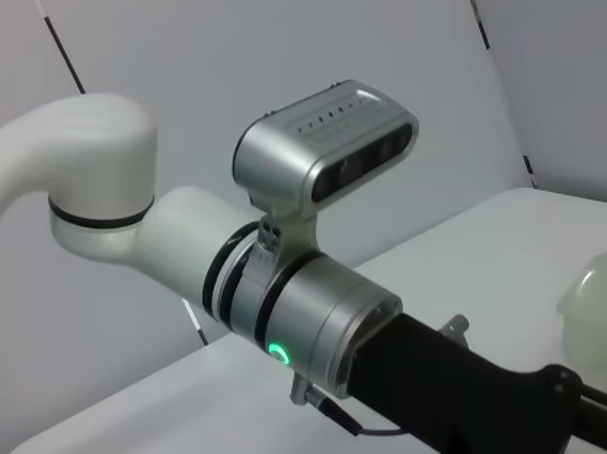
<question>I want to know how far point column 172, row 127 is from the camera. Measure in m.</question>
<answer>approx. 0.852 m</answer>
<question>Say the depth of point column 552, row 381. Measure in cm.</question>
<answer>approx. 37.7 cm</answer>
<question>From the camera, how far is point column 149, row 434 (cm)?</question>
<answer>approx. 75.5 cm</answer>
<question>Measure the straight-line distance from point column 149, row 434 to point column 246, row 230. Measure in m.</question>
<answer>approx. 0.353 m</answer>
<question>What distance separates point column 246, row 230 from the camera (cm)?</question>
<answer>approx. 46.5 cm</answer>
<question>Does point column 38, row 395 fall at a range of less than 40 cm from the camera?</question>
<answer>no</answer>
